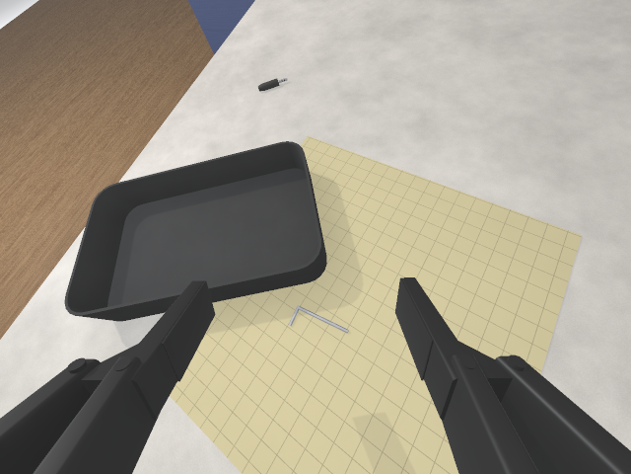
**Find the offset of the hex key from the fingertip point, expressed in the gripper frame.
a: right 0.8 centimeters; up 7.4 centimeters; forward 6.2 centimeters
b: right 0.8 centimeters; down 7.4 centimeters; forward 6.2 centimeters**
b

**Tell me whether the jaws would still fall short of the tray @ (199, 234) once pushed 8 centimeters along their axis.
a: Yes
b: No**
a

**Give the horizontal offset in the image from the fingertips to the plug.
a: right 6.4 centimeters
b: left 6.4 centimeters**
b

